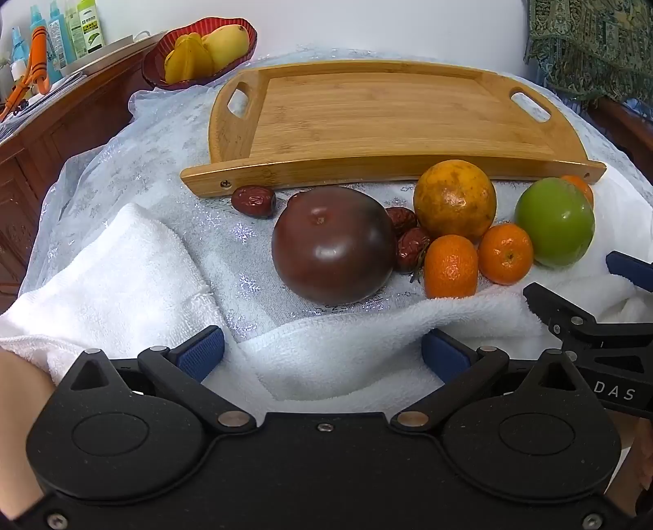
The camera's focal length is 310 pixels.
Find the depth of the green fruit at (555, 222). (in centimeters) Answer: It's about 14 cm away.
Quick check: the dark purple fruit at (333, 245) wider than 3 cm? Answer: Yes
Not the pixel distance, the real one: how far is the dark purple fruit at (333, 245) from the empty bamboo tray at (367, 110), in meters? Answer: roughly 0.20 m
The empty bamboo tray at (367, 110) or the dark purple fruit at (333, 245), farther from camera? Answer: The empty bamboo tray, it's more distant.
